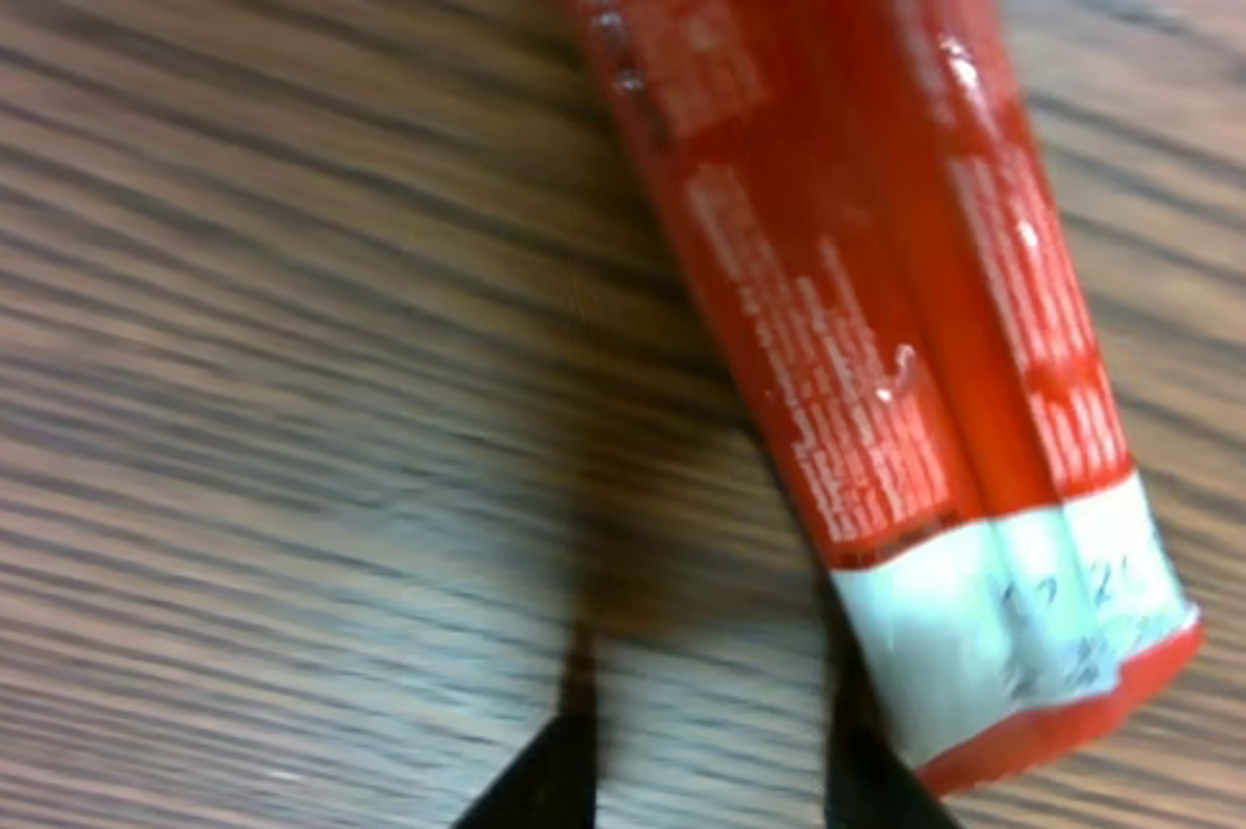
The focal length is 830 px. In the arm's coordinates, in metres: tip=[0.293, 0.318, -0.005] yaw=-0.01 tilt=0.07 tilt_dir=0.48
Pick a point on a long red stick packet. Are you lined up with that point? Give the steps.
Long red stick packet: pixel (822, 124)
Spot straight below the gripper: (719, 749)
Gap right in the image ≈ 0.008 m
Gap up in the image ≈ 0.067 m
Image right, in the arm's axes = (cos(yaw), sin(yaw)) = (cos(-0.01), sin(-0.01)) = (1.000, -0.010)
Image up, in the arm's axes = (-sin(yaw), cos(yaw)) = (0.010, 1.000)
Move = gap right * image right + gap up * image up = 0.008 * (1.000, -0.010) + 0.067 * (0.010, 1.000) = (0.009, 0.067) m
Target = tip + move = (0.293, 0.318) + (0.009, 0.067) = (0.302, 0.385) m
Distance to move = sqrt(0.009^2 + 0.067^2) = 0.068 m
Lined up (within 0.02 m)? 0.068 >= 0.02, so no
